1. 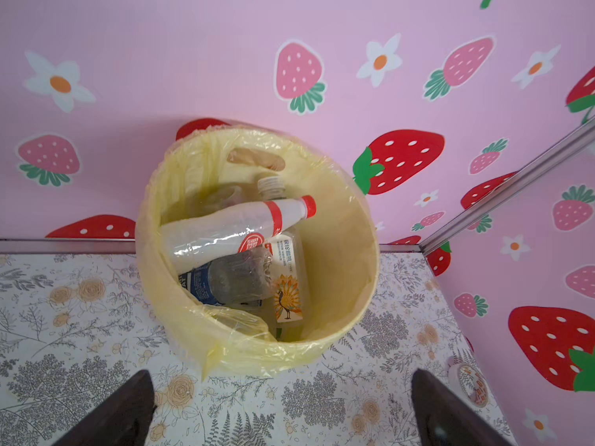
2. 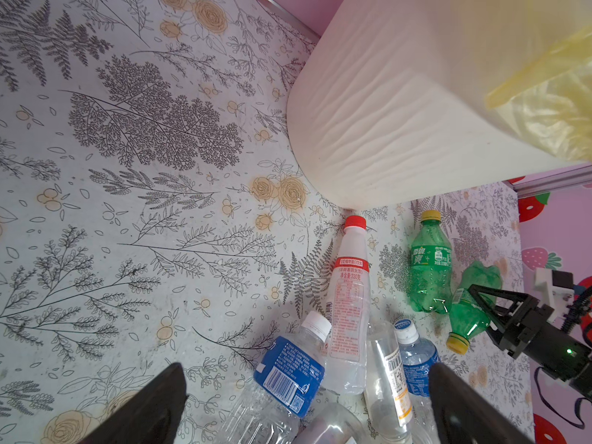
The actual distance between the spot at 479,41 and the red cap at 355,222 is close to 9.2 inches.
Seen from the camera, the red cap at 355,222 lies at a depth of 13.7 inches.
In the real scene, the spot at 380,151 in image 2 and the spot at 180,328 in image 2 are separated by 9.9 inches, point to point.
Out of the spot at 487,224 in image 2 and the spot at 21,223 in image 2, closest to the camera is the spot at 21,223 in image 2.
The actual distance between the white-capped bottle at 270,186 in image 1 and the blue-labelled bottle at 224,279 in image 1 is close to 5.6 inches.
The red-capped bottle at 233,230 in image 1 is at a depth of 11.7 inches.
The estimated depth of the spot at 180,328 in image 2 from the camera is 9.8 inches.
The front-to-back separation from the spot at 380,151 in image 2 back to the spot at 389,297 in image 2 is 6.2 inches.
